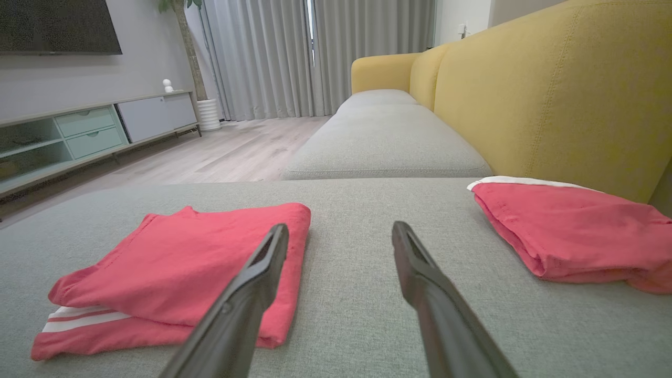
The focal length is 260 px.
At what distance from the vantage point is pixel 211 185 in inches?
20.00

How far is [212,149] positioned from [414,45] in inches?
104.95

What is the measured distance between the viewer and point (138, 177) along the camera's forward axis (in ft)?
5.999

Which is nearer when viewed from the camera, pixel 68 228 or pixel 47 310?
pixel 47 310

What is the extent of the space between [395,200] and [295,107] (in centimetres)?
368.6

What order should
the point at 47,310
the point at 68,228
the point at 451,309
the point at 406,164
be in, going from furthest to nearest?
the point at 406,164
the point at 68,228
the point at 47,310
the point at 451,309

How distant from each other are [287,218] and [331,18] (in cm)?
371.8

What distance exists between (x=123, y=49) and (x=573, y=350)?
343.4 centimetres

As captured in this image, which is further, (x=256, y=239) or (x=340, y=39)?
(x=340, y=39)

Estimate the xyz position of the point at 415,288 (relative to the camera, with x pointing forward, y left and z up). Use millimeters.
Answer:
(83, -25, -25)

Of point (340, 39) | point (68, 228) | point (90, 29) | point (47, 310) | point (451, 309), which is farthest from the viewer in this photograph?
point (340, 39)

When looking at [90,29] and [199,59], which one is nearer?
[90,29]

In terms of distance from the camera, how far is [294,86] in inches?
140.54

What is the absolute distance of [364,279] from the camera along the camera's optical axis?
0.795ft

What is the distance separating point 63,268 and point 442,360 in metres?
0.421

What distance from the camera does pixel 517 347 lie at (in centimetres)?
18.2

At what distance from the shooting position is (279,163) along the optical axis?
1859mm

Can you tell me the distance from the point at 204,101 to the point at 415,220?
3489 millimetres

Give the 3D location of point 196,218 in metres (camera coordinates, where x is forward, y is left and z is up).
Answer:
(0.301, 0.164, -0.010)

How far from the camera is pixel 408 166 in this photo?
63.8 cm

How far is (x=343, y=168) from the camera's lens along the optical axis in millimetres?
664

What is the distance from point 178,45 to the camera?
2.972m

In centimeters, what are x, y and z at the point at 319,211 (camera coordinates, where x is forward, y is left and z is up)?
(35.6, 2.3, -0.2)
